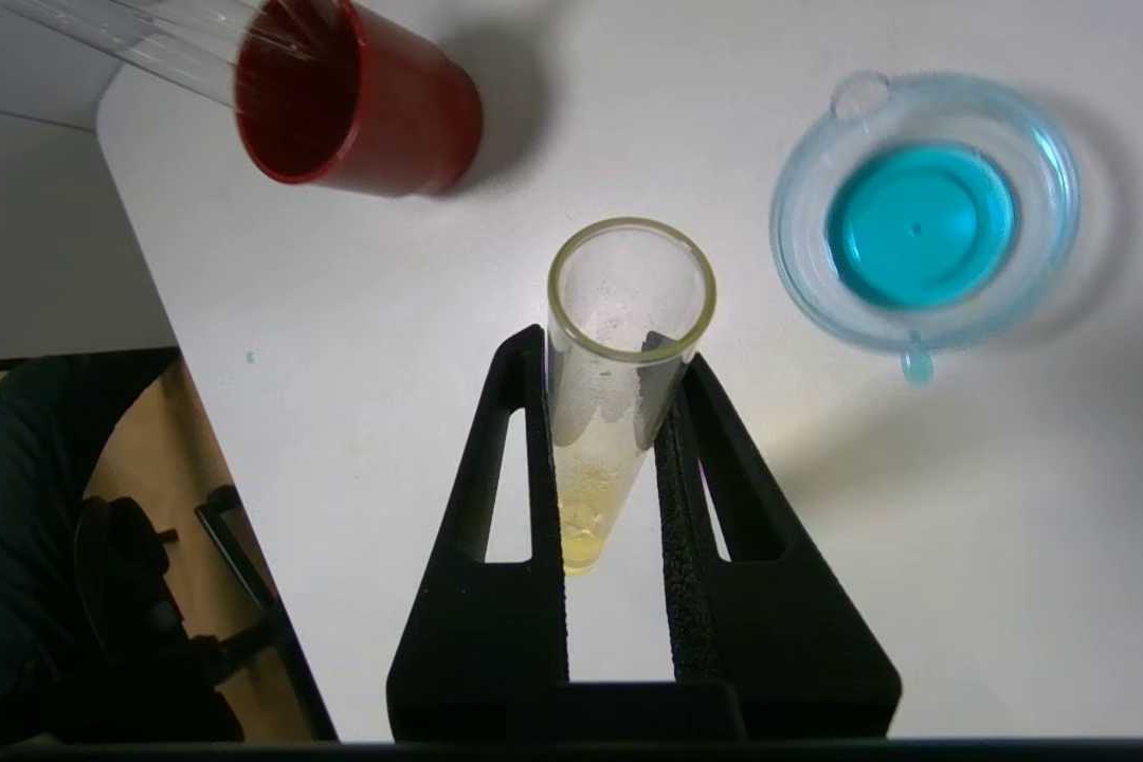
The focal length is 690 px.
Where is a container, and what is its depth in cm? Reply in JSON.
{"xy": [1052, 180], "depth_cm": 23.4}
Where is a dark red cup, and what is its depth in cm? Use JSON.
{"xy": [379, 96], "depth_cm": 27.2}
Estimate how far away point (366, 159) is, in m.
0.29
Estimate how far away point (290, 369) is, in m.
0.44
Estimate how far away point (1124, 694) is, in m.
0.24
